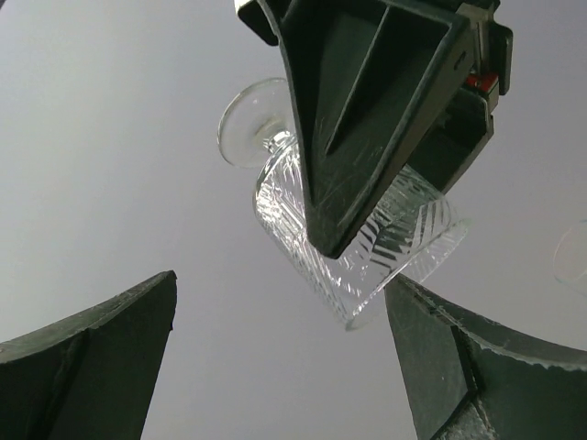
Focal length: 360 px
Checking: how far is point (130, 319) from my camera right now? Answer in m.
Approx. 0.107 m.
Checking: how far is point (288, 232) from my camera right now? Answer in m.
Approx. 0.148 m.
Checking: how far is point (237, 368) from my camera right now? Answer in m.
Approx. 0.428 m.
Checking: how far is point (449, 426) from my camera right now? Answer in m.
Approx. 0.089 m.
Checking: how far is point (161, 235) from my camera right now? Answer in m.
Approx. 0.418 m.
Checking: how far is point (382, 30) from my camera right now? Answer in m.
Approx. 0.106 m.
